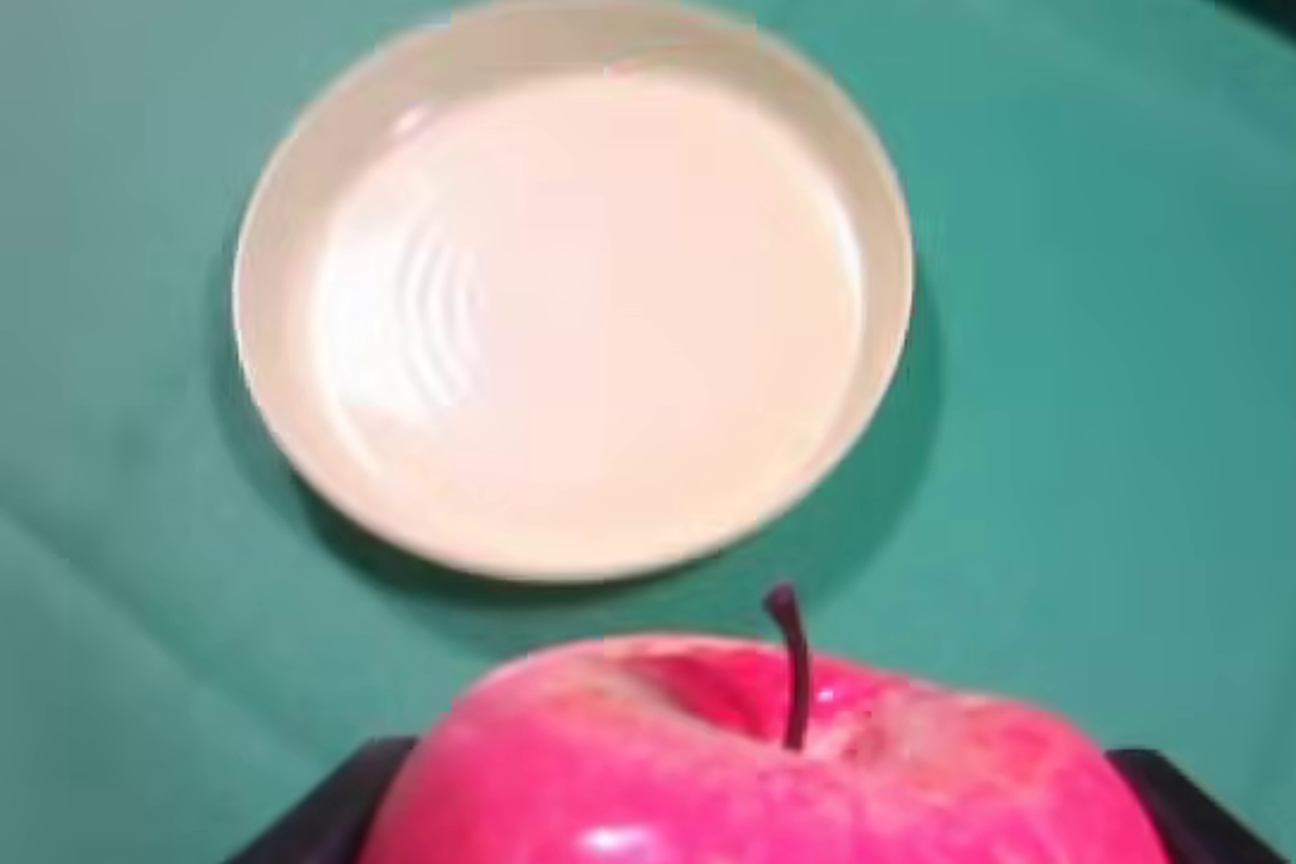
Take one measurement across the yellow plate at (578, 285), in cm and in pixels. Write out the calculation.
True size ≈ 18.1 cm
Edge pixels: (232, 285), (910, 285)
Apparent size = 910 - 232 = 678 px
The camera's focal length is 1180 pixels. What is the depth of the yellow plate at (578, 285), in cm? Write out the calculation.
Depth = focal length × true size / apparent size = 1180 × 18.1 / 678 = 31.5 cm
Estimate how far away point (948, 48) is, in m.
0.382
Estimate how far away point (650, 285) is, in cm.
33.7
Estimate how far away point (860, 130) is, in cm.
34.3
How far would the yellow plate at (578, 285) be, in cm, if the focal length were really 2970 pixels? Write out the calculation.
Depth = focal length × true size / apparent size = 2970 × 18.1 / 678 = 79.3 cm
